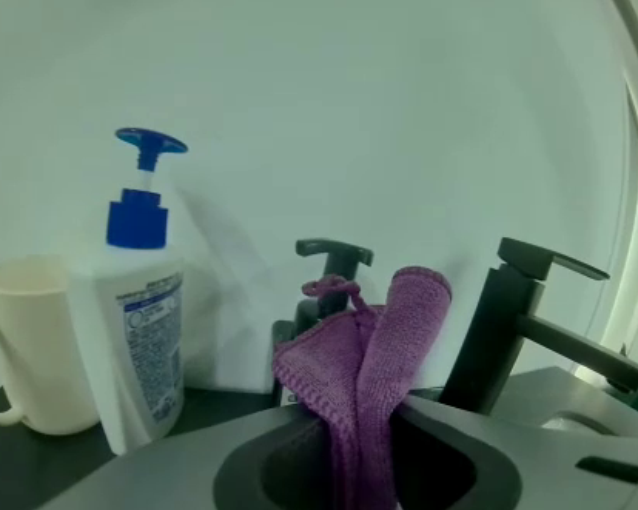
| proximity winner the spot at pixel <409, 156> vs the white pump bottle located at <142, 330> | The white pump bottle located at <142, 330>. |
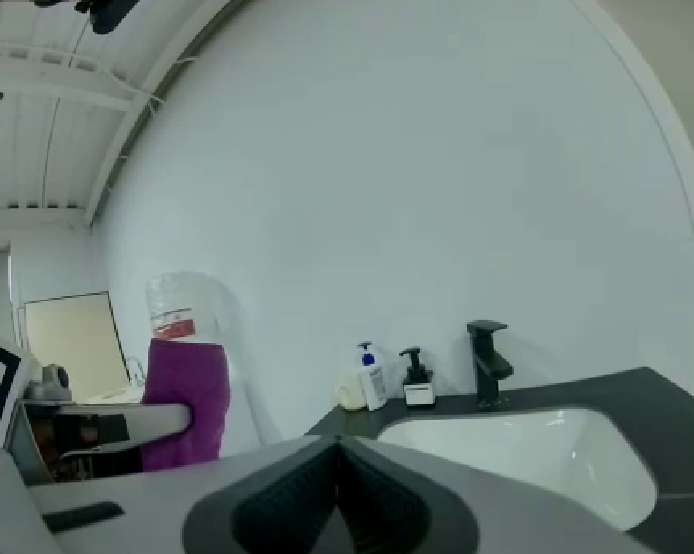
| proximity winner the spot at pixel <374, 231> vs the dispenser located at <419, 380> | The dispenser located at <419, 380>. |
